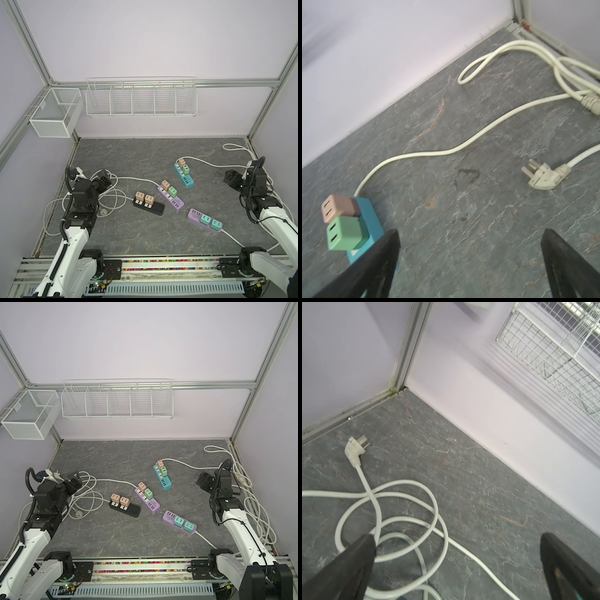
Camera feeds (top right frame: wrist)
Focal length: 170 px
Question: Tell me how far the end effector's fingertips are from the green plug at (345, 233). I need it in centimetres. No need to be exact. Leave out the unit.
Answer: 24

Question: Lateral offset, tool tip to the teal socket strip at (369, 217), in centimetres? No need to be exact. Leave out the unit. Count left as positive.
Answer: 18

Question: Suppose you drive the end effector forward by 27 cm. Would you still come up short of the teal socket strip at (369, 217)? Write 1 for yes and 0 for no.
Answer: 0

